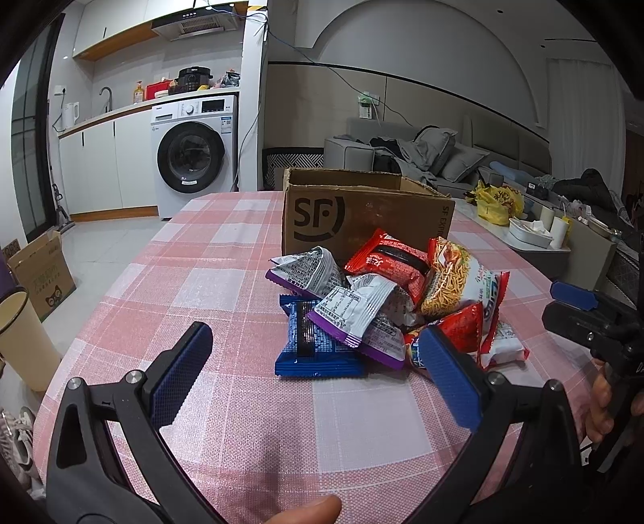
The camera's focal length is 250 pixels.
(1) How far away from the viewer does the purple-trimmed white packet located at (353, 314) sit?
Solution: Seen from the camera, the purple-trimmed white packet located at (353, 314) lies at a depth of 24.5 centimeters.
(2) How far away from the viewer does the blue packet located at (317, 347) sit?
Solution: Seen from the camera, the blue packet located at (317, 347) lies at a depth of 25.4 centimeters.
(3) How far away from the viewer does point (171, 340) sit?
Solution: Seen from the camera, point (171, 340) lies at a depth of 26.2 centimeters.
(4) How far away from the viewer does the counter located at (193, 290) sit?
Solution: Seen from the camera, the counter located at (193, 290) lies at a depth of 35.4 centimeters.
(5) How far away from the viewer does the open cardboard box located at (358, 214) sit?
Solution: Seen from the camera, the open cardboard box located at (358, 214) lies at a depth of 36.8 centimeters.
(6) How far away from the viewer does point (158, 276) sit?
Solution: Seen from the camera, point (158, 276) lies at a depth of 37.5 centimeters.
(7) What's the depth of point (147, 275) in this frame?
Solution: Seen from the camera, point (147, 275) lies at a depth of 37.2 centimeters.
